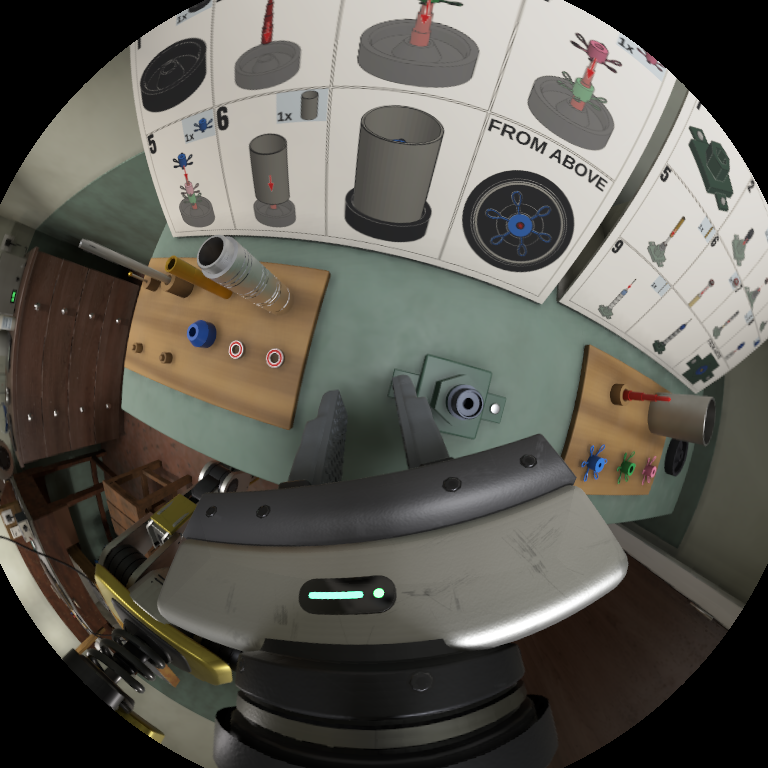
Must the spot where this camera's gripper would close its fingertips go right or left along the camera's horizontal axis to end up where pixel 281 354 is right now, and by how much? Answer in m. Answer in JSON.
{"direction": "left", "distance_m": 0.074}

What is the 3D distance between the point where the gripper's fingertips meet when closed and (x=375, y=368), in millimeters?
63

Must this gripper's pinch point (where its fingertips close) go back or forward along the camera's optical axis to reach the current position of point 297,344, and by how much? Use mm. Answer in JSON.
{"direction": "forward", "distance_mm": 48}

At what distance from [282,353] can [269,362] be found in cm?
1.4

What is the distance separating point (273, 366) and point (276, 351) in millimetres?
12

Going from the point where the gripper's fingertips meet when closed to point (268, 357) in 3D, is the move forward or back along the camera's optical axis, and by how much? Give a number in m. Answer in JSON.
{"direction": "forward", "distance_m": 0.043}

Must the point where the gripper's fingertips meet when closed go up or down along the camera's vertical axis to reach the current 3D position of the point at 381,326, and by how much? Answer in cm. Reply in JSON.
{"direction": "up", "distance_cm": 5.6}

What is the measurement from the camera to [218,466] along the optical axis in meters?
0.59

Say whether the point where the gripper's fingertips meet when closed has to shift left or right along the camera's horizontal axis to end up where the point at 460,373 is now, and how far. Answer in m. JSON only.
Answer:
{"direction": "right", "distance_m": 0.071}

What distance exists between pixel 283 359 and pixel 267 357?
15 mm

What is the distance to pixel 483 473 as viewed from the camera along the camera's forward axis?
57 millimetres

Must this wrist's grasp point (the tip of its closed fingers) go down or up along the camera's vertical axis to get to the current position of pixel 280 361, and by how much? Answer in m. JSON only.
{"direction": "up", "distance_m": 0.026}

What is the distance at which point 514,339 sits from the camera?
0.21 meters

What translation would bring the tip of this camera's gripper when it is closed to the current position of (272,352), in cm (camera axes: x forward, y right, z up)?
(4.3, -8.2, 3.4)

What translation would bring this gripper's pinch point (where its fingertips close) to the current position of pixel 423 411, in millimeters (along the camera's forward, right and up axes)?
(-44, 26, -4)

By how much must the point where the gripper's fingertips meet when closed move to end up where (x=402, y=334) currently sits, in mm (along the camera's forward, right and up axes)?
(58, 24, 49)

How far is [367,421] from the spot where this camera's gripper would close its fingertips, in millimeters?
65

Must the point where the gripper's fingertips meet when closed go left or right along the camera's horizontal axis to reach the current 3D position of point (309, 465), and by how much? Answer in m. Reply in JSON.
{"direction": "left", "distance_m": 0.019}

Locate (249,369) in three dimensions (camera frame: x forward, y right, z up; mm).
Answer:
(200, -117, 13)

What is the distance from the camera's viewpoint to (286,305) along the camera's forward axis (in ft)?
0.62
